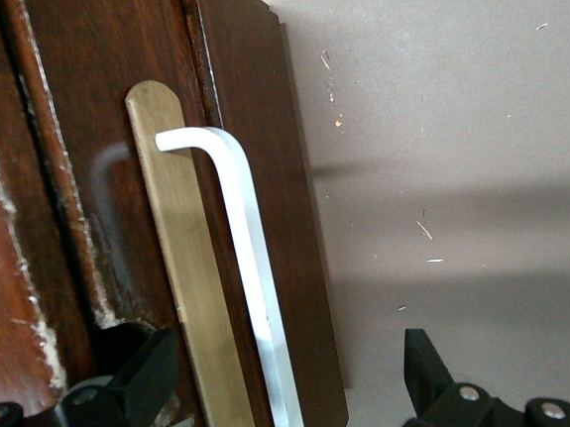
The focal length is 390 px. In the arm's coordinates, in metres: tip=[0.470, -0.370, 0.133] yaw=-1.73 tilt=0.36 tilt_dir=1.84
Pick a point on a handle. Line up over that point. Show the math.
Handle: pixel (286, 373)
Going straight down, the gripper lands at: (292, 338)
Offset right in the picture ≈ 0.000 m
Offset up in the picture ≈ -0.013 m
Picture right, in the arm's axes = (cos(yaw), sin(yaw)) = (cos(-1.73), sin(-1.73)) = (-0.159, -0.987)
Picture up, in the arm's axes = (-sin(yaw), cos(yaw)) = (0.987, -0.159)
Move = offset right × picture right + offset up × picture up = 0.000 × (-0.159, -0.987) + (-0.013) × (0.987, -0.159) = (-0.013, 0.002) m
New position = tip + move = (0.470, -0.370) + (-0.013, 0.002) = (0.457, -0.368) m
Distance to move = √((-0.013)² + 0.002²) = 0.013 m
Lined up before moving (within 0.02 m)? 0.013 < 0.02, so yes
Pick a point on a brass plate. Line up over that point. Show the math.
Brass plate: pixel (183, 249)
Going straight down, the gripper lands at: (292, 338)
Offset right in the picture ≈ -0.042 m
Offset up in the picture ≈ 0.040 m
Picture right, in the arm's axes = (cos(yaw), sin(yaw)) = (cos(-1.73), sin(-1.73)) = (-0.159, -0.987)
Picture up, in the arm's axes = (-sin(yaw), cos(yaw)) = (0.987, -0.159)
Move = offset right × picture right + offset up × picture up = -0.042 × (-0.159, -0.987) + 0.040 × (0.987, -0.159) = (0.046, 0.035) m
New position = tip + move = (0.470, -0.370) + (0.046, 0.035) = (0.516, -0.335) m
Distance to move = √(0.046² + 0.035²) = 0.058 m
Lined up before moving (within 0.02 m)? 0.058 ≥ 0.02, so no
